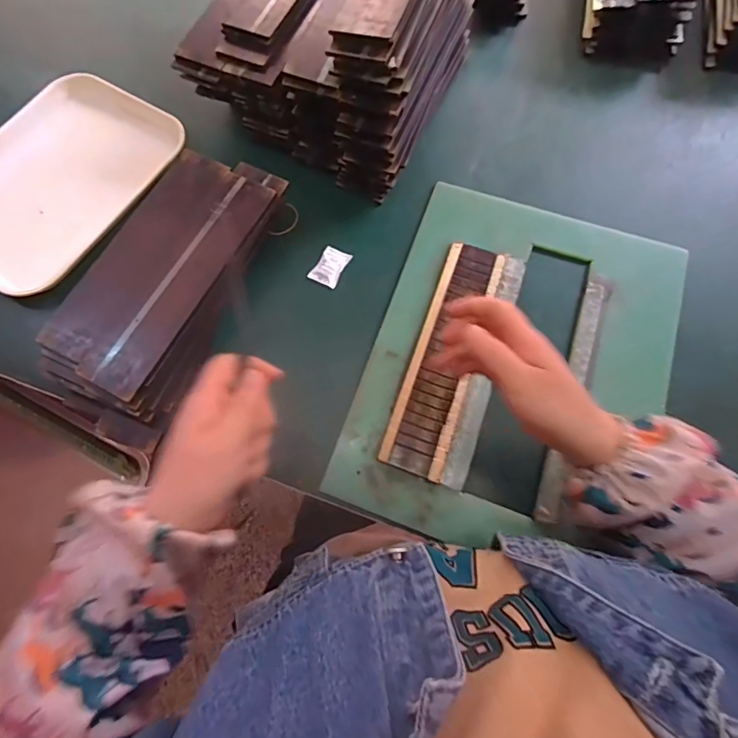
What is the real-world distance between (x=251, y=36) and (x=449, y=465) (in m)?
0.519

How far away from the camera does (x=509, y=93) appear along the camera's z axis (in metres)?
0.587

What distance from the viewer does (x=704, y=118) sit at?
0.595 metres

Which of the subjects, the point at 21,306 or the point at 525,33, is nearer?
the point at 21,306

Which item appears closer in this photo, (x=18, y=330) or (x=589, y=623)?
(x=589, y=623)

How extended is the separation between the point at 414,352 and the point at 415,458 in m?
0.111

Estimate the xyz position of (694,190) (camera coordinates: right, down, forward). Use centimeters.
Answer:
(39.4, -22.0, 56.5)

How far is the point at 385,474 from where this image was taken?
443 mm

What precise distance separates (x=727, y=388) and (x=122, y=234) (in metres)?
0.665

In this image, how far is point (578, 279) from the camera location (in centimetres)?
51.6

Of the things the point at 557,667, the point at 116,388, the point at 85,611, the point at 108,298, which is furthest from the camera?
the point at 108,298

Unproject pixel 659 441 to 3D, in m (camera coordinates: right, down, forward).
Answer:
(0.199, 0.049, 0.324)

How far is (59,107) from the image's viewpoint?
0.545 m

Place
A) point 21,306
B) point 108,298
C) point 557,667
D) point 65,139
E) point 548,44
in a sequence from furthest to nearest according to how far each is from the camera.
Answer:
point 548,44, point 65,139, point 21,306, point 108,298, point 557,667

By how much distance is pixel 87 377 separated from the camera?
39.6 cm

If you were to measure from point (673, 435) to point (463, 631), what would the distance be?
7.82 inches

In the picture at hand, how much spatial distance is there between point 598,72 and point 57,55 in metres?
0.773

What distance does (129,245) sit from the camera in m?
0.450

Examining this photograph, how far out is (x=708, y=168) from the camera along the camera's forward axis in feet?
1.898

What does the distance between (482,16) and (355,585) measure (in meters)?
0.749

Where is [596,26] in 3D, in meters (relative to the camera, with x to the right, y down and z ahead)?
(0.297, -0.451, 0.590)

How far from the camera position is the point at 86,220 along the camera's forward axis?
518 mm
